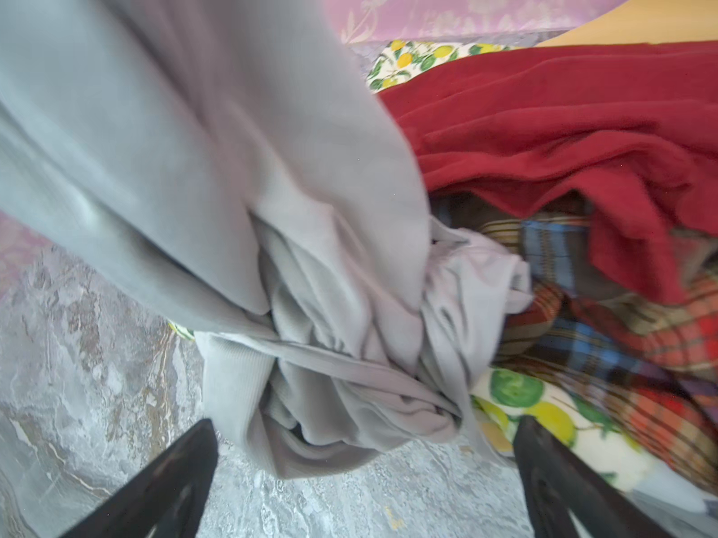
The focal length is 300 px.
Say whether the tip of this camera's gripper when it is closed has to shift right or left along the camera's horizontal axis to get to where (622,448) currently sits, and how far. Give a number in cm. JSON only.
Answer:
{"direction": "right", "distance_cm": 11.7}

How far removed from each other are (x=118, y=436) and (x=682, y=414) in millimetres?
413

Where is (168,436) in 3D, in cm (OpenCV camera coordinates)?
(-16.9, 13.9, 27.3)

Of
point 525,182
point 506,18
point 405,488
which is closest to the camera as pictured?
point 525,182

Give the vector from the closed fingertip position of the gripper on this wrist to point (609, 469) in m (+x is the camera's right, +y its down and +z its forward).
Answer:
(0.109, 0.034, 0.037)

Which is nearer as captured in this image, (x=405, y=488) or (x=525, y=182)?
(x=525, y=182)

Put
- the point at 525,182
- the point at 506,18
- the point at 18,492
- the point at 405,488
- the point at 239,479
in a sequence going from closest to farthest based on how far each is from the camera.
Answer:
the point at 525,182, the point at 405,488, the point at 239,479, the point at 18,492, the point at 506,18

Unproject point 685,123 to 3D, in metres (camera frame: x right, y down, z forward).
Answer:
(0.159, -0.067, 0.144)

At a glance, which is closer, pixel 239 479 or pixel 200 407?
pixel 239 479

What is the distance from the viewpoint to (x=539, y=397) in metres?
0.14

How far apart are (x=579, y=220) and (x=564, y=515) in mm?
127

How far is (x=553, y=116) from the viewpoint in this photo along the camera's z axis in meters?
0.17

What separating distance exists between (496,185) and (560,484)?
0.447 ft

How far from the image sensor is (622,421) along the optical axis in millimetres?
139

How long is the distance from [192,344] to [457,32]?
511 millimetres

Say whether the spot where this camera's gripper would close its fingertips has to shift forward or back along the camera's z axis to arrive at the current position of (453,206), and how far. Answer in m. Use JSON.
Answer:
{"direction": "forward", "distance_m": 0.094}

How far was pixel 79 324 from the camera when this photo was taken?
0.38 metres

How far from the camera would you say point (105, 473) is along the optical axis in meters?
0.28

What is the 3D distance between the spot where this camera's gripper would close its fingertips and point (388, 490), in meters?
0.15

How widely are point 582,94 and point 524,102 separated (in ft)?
0.12

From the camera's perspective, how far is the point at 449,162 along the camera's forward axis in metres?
0.17

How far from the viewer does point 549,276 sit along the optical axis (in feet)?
0.52

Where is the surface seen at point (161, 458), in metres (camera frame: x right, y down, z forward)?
(-0.049, 0.044, 0.077)

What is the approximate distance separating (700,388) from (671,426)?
2.2 cm

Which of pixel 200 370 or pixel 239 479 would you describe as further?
pixel 200 370

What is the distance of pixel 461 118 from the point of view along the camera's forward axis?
9.72 inches

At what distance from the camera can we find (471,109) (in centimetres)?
24.4
